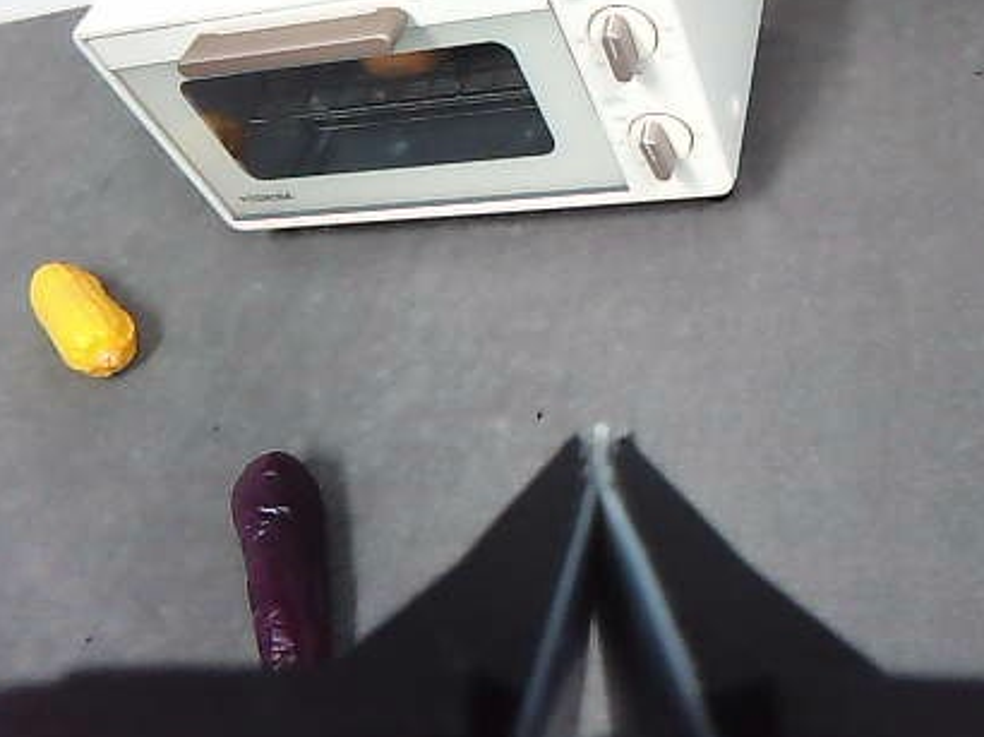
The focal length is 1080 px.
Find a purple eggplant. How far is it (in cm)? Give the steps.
Position in the image: (277, 495)
Edge pixels: (245, 566), (326, 553)
Span in pixels = √((326 - 245)² + (566 - 553)²) = 82 px
Real span ≈ 4.0 cm
Depth = focal length · real span / span in pixels = 1080 · 4.0 / 82 = 52.7 cm
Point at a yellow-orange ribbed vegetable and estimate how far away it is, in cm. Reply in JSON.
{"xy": [90, 327], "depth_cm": 71.1}
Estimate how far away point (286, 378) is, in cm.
68.2
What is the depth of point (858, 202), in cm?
63.8
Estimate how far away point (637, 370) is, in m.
0.61
